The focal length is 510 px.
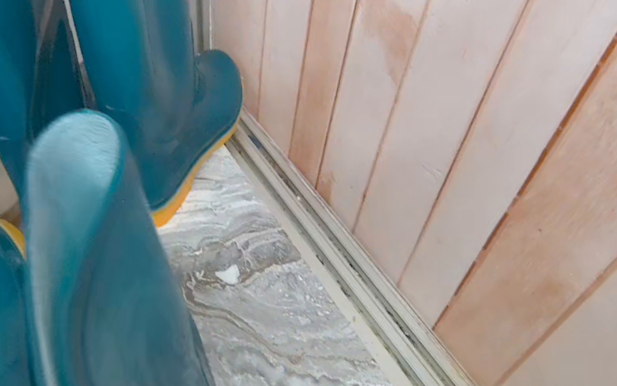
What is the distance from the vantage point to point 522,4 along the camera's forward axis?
0.322m

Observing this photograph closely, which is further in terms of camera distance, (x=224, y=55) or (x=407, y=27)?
(x=224, y=55)

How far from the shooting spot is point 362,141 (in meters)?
0.486

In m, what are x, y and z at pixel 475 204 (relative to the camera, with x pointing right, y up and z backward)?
(0.117, -0.008, -0.407)

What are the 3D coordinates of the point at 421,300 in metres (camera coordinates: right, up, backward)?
(0.097, -0.091, -0.491)

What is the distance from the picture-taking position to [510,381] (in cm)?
43.4

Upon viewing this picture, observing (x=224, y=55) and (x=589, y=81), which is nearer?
(x=589, y=81)

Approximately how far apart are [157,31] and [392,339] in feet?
1.022

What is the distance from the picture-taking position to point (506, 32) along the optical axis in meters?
0.336

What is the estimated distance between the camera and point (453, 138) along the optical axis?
40.1 centimetres

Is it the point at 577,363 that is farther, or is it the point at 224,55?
the point at 224,55

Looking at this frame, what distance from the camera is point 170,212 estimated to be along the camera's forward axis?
1.559 feet

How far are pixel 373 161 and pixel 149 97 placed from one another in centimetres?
21.4

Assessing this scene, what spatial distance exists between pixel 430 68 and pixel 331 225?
204 mm

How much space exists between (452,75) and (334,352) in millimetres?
217

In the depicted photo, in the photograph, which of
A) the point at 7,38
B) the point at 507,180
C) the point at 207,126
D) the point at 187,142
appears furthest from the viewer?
the point at 207,126

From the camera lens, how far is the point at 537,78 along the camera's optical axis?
33.1 centimetres

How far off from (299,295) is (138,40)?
0.245 metres

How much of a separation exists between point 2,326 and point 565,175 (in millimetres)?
374

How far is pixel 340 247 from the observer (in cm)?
53.4

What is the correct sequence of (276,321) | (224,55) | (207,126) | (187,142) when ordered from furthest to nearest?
(224,55) > (207,126) > (187,142) > (276,321)

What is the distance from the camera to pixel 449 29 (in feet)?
1.210

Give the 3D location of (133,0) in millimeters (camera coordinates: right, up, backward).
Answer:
(-112, 114, -310)
